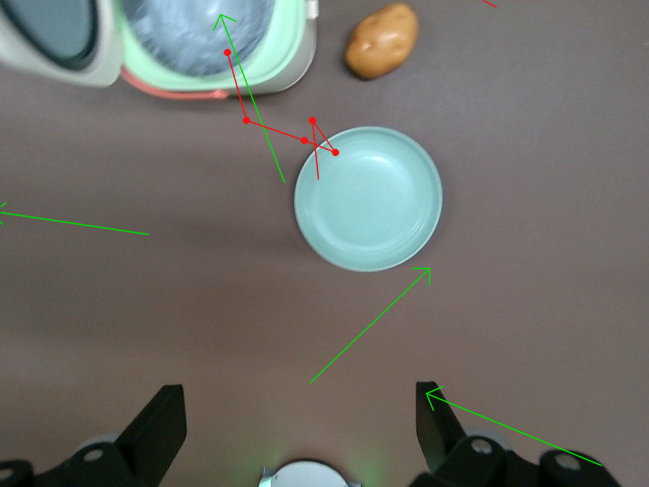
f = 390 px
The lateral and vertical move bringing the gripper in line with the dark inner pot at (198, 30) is 111mm to the left and 220mm up.
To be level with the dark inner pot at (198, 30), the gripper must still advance 227mm.
